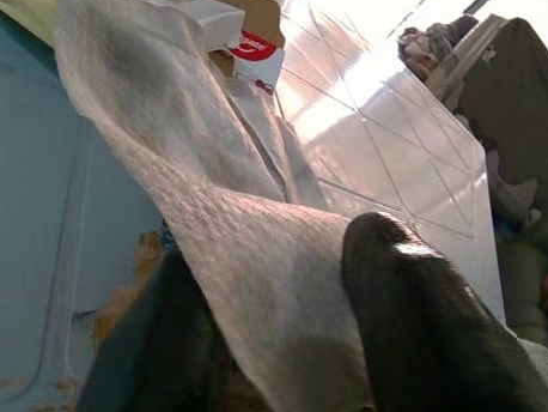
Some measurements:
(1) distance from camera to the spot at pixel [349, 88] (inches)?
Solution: 17.5
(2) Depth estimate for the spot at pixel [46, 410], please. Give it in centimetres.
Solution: 9.4
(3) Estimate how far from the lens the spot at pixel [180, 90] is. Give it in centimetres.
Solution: 13.8
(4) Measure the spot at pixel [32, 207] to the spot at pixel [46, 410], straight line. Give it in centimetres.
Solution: 5.1
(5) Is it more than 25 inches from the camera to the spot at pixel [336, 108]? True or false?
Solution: false
